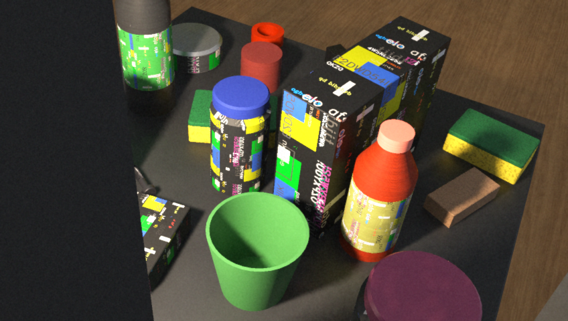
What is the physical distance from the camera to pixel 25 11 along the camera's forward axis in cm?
19.3

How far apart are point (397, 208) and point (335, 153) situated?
0.251 feet

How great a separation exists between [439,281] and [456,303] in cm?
1.9

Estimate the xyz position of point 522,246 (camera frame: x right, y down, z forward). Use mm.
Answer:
(600, 216, 1444)

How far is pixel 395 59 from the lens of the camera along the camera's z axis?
0.560m

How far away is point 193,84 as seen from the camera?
0.765m

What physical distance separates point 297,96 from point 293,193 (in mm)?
115

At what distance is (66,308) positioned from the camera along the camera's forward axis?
0.294 metres

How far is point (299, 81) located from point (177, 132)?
0.227m

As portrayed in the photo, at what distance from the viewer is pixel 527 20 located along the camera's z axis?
2346 millimetres

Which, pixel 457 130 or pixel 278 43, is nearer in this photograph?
pixel 457 130

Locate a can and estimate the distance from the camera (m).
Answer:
[195,48], 0.765 m

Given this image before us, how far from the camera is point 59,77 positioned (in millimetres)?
217

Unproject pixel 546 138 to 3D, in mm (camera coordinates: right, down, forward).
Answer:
(812, -69, 1779)

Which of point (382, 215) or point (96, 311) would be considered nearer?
point (96, 311)

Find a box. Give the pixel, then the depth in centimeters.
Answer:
(461, 196), 62.1 centimeters

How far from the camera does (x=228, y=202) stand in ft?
1.676

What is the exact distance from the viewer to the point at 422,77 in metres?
0.590

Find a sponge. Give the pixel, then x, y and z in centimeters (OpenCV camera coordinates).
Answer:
(491, 145), at (24.2, -1.8, 67.0)

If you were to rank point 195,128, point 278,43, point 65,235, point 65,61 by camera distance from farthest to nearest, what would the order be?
point 278,43 > point 195,128 > point 65,235 > point 65,61

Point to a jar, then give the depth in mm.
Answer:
(239, 134), 554 mm
